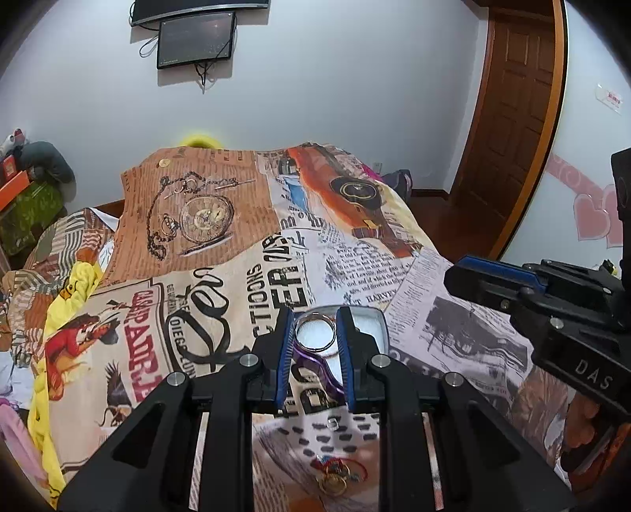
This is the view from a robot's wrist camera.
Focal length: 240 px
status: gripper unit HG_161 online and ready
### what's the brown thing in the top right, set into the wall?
it's a wooden door.

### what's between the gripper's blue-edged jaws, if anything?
a shiny metal ring, with something purple below it

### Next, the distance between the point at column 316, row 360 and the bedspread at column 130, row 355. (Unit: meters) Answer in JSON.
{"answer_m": 0.208}

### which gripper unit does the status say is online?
the unit that's online is HG_161.

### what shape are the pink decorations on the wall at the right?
hearts

